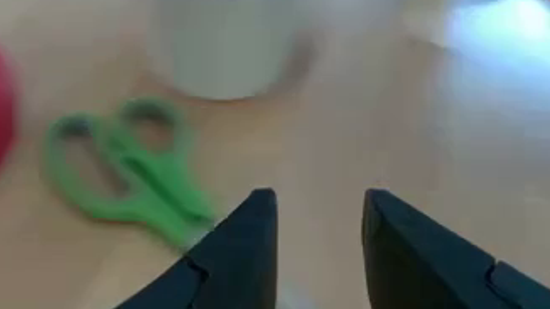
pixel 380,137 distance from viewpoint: 0.334 m
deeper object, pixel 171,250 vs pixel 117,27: Pixel 117,27
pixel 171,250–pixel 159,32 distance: 0.123 m
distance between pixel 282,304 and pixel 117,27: 0.217 m
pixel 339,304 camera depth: 0.256 m
